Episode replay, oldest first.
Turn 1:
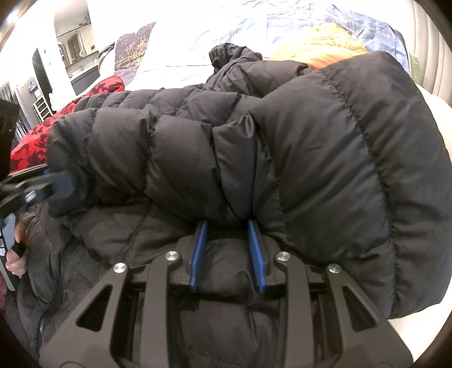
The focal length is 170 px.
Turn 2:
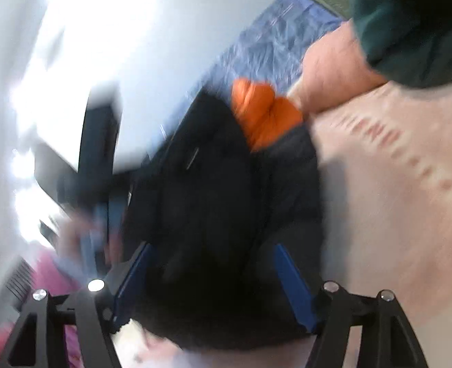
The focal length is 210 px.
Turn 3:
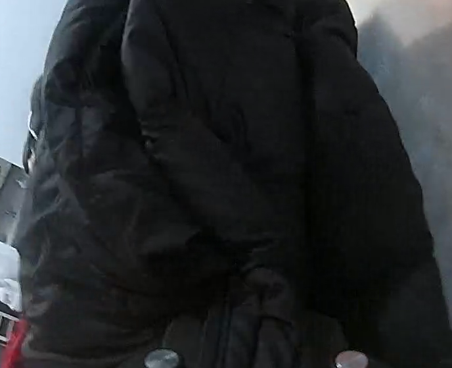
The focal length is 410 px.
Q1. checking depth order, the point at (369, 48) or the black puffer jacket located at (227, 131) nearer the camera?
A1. The black puffer jacket located at (227, 131).

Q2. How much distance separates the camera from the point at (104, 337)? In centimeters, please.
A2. 9.6 centimetres.

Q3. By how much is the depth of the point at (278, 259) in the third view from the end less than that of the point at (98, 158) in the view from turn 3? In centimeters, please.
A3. 2.2 centimetres.

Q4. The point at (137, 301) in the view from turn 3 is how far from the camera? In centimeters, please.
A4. 9.7 centimetres.

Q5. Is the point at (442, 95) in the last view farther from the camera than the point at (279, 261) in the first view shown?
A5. Yes.

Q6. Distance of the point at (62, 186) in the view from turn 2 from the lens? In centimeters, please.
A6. 16.8 centimetres.

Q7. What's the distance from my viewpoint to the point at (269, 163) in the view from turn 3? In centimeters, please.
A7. 10.1 centimetres.

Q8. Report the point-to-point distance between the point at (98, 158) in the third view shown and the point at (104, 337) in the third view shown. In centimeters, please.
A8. 4.5 centimetres.

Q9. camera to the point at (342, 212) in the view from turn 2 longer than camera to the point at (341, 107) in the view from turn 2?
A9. No.

